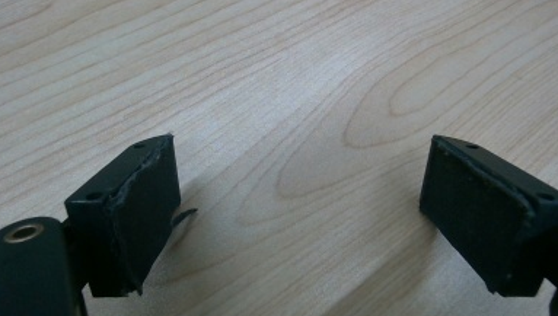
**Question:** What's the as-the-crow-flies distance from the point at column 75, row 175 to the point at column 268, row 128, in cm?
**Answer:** 6.6cm

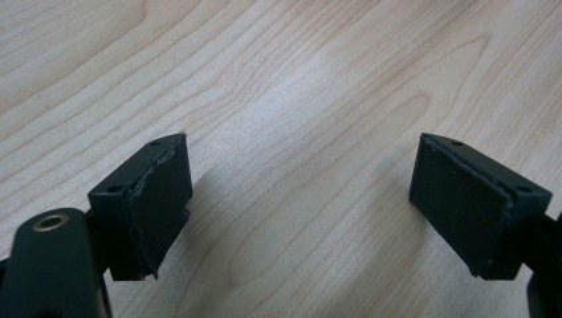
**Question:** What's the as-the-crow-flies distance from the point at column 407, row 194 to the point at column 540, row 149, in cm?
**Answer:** 5.7cm

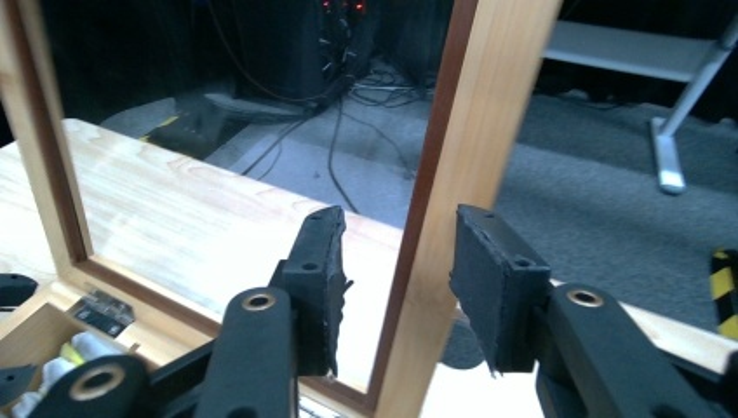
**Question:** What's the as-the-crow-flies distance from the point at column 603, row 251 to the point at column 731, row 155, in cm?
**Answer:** 91.7cm

